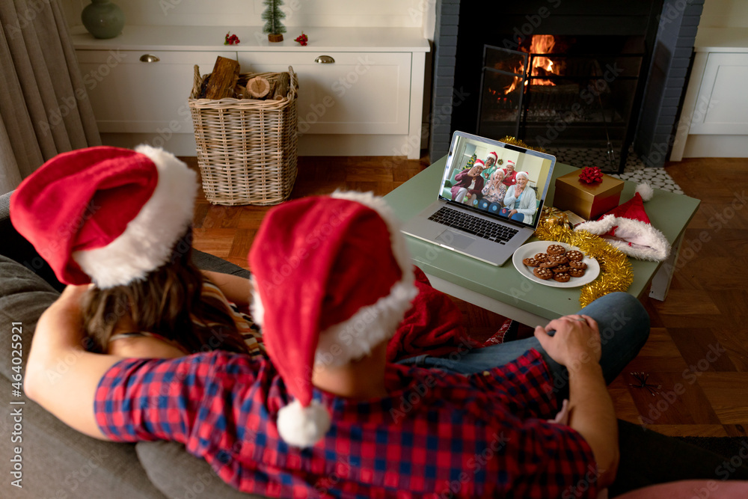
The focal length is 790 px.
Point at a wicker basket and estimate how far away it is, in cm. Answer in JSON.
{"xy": [245, 144], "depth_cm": 304.6}
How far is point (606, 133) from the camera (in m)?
3.63
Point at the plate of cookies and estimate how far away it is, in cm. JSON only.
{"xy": [555, 264], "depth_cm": 211.5}
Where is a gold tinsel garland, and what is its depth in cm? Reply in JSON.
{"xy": [598, 251], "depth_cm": 214.2}
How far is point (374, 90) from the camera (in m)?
3.50
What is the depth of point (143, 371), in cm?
139.7
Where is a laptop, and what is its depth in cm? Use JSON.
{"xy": [479, 209], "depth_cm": 237.3}
